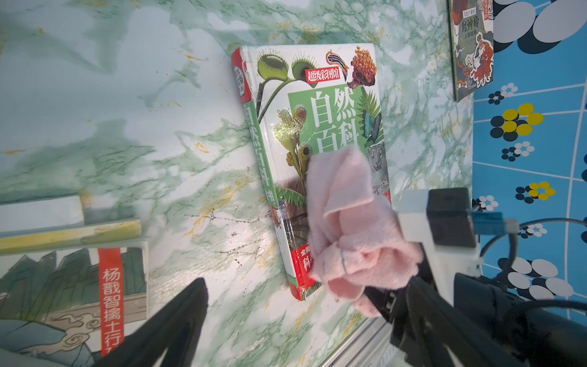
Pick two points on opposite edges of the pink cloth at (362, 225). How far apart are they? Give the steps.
Real size ≈ 9.2 cm
Edge pixels: (312, 256), (391, 208)
Size in the image = √((391 − 312)² + (256 − 208)²) = 92 px
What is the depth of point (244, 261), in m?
0.217
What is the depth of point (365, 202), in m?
0.180
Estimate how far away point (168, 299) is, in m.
0.179
